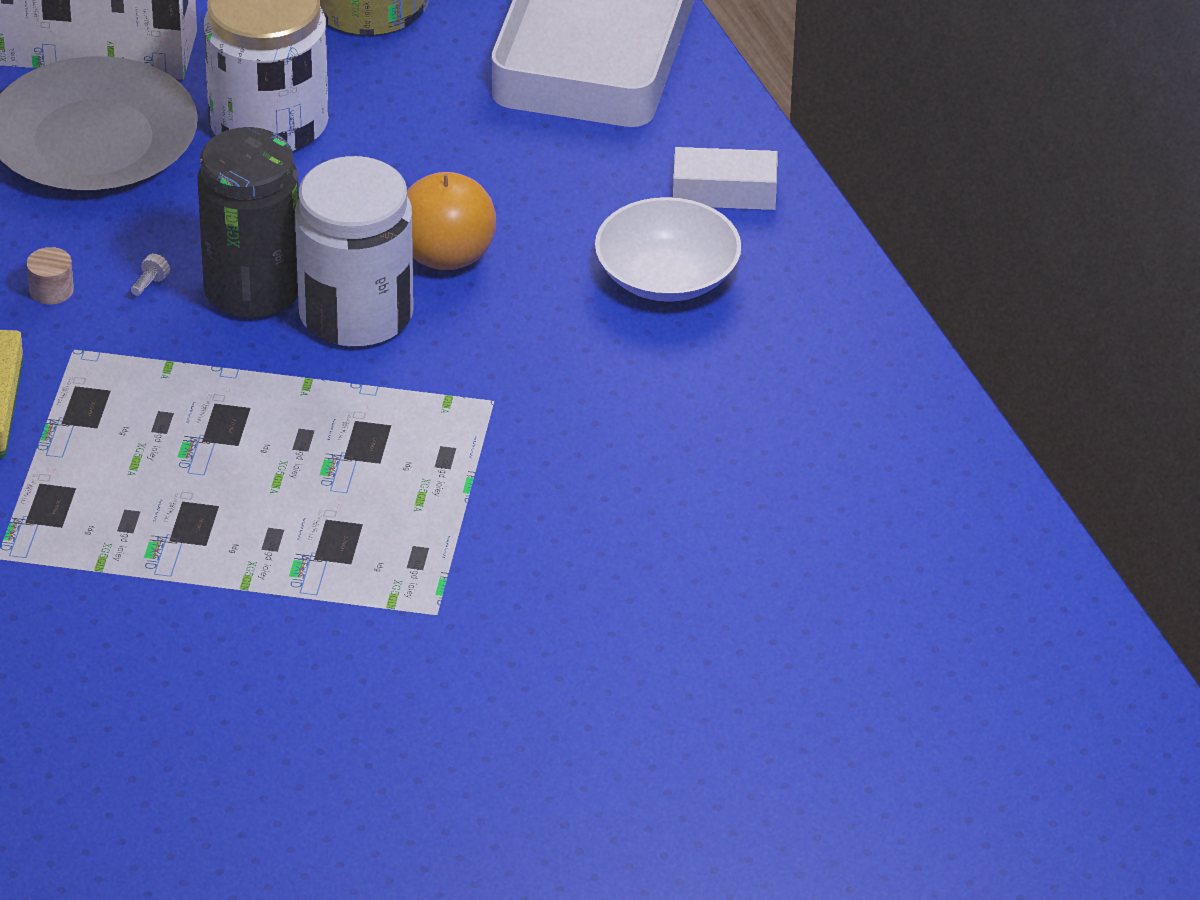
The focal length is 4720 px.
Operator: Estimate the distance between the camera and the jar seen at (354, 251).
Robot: Looks like 3.21 m.
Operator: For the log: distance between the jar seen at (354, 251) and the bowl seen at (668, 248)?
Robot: That's roughly 0.26 m.
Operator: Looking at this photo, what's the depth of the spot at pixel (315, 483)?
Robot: That's 3.18 m.
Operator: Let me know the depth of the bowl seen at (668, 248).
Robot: Its depth is about 3.36 m.
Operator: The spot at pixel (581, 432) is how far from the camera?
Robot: Close to 3.22 m.
